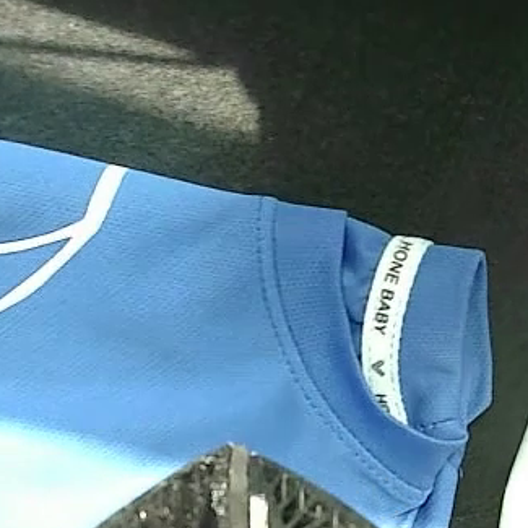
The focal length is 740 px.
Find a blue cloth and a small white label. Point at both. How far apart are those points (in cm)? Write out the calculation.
Blue cloth: at (8, 332), depth: about 21.5 cm
Small white label: at (402, 257), depth: about 21.1 cm
Offset in the image plane: about 11.6 cm
Depth offset = 21.5 - 21.1 = 0.4 cm
Distance = sqrt(offset in the image plane^2 + depth offset^2) = sqrt(11.6^2 + 0.4^2) = 11.6 cm
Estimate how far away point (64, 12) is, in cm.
22.3
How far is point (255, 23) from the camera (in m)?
0.22
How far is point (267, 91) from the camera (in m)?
0.23
